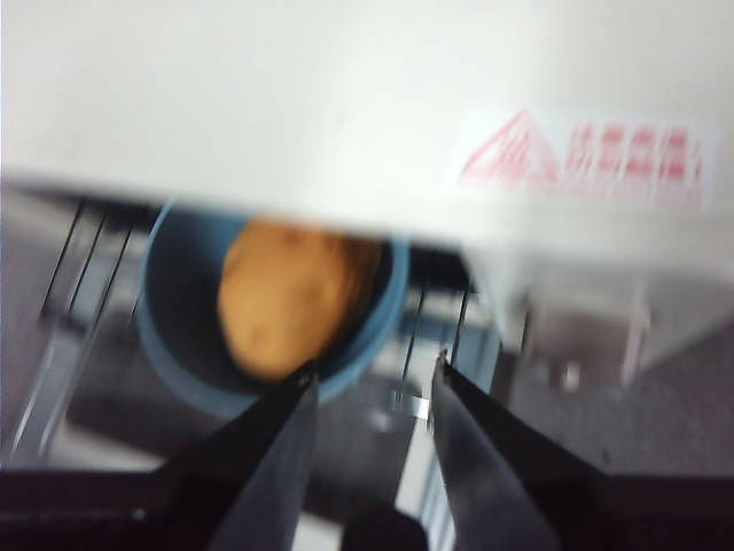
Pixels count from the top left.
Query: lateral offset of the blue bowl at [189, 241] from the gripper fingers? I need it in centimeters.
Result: left: 9.1
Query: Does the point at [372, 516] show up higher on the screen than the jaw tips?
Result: no
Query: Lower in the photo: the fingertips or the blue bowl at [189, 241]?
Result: the fingertips
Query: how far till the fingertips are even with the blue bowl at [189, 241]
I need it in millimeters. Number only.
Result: 127
